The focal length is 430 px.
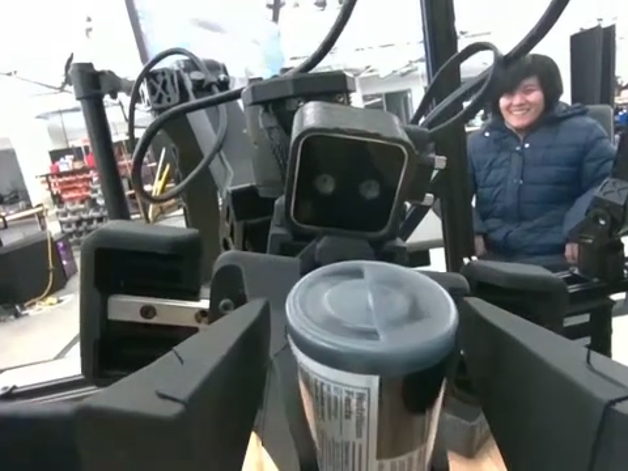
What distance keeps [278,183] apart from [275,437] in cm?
15.1

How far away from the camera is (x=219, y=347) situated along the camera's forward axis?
0.248ft

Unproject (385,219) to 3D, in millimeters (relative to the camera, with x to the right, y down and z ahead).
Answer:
(30, -7, 176)

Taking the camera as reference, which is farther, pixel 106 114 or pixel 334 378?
pixel 106 114

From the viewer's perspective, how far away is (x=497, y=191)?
4.432ft

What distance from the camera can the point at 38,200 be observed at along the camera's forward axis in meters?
4.403

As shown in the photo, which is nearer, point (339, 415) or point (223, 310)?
point (339, 415)

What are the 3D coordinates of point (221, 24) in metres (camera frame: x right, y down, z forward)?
(-0.244, -0.560, 1.131)

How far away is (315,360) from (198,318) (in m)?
0.104

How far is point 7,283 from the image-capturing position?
3.661 meters

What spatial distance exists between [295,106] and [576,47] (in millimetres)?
4233

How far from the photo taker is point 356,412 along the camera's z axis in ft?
0.227

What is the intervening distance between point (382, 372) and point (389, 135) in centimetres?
11.3

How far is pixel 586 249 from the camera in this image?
2.155 ft

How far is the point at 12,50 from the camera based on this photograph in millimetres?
3879

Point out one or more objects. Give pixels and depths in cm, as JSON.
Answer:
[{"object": "dark jacket", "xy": [542, 170], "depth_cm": 125.9}]

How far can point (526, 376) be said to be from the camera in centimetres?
7.5

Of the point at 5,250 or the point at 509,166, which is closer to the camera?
the point at 509,166
